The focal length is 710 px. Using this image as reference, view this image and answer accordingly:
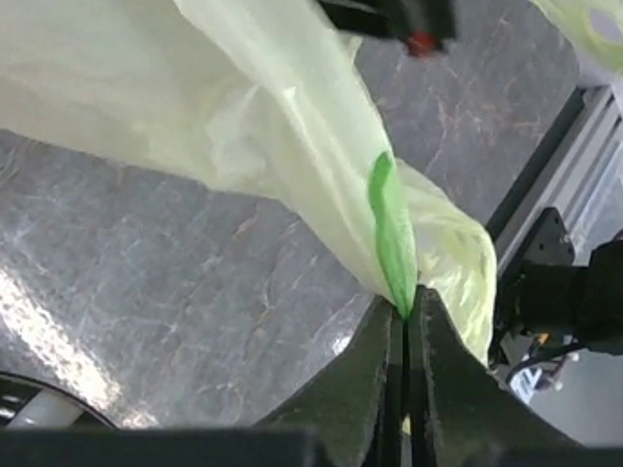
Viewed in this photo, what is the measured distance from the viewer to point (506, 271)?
2.047 feet

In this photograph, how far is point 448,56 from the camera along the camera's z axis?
0.578 m

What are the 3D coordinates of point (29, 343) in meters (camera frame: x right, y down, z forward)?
(-0.131, 0.052, 0.357)

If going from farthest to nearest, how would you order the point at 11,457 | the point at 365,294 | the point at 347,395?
the point at 365,294, the point at 347,395, the point at 11,457

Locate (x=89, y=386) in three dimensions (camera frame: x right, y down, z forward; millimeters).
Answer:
(-110, 77, 376)

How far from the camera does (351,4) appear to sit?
267mm

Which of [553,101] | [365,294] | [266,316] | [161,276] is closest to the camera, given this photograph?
[161,276]

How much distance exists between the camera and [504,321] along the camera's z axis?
61.3 centimetres

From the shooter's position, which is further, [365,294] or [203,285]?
[365,294]

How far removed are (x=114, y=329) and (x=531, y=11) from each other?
503mm

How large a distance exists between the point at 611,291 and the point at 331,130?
0.470m

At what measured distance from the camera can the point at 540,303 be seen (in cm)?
59.9

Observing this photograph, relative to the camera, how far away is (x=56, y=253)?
1.200 ft

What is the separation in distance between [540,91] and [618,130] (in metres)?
0.176

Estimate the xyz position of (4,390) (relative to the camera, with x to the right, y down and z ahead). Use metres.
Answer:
(-0.129, 0.067, 0.323)

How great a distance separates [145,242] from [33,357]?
0.079 m

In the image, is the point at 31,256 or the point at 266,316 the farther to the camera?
the point at 266,316

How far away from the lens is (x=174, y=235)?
0.408 metres

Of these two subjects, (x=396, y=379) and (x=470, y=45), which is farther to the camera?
(x=470, y=45)

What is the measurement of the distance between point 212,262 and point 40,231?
3.85 inches

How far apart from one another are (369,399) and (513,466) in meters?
0.056

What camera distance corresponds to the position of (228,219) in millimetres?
432

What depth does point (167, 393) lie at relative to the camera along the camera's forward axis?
1.326ft
